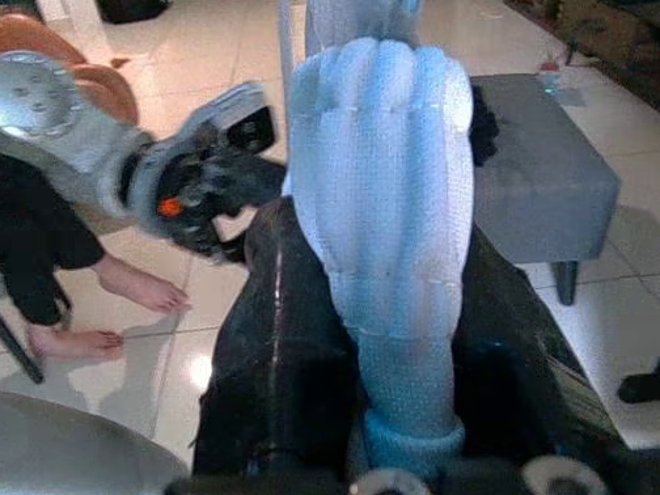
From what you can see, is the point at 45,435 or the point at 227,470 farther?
the point at 45,435

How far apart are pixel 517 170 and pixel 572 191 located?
101mm

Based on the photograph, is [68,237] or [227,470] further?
[68,237]

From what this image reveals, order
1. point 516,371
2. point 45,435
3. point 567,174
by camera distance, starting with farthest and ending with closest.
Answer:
point 567,174, point 45,435, point 516,371

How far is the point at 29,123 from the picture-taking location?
1.044 ft

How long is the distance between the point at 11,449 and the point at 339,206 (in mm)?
313

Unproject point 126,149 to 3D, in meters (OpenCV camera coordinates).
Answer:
(-0.130, -0.062, 0.336)

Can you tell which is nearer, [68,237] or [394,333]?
[394,333]

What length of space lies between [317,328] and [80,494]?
0.314 m

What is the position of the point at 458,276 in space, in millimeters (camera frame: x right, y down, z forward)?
(15, 3, 61)

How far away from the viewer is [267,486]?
0.059m

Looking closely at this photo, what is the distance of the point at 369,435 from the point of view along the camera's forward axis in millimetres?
61

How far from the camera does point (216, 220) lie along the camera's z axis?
1.033 feet

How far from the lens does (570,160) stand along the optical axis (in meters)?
0.980

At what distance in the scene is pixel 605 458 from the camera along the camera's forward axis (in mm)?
61

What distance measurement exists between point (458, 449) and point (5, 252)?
1075 mm

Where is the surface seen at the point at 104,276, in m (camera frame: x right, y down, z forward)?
(-0.468, 0.061, 1.089)

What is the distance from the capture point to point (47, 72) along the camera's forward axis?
32.6cm

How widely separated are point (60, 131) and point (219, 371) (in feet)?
1.046

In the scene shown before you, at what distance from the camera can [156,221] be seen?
321mm

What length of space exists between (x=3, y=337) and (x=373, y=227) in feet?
3.858

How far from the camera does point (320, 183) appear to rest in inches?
2.45

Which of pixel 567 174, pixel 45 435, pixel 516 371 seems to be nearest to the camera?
pixel 516 371
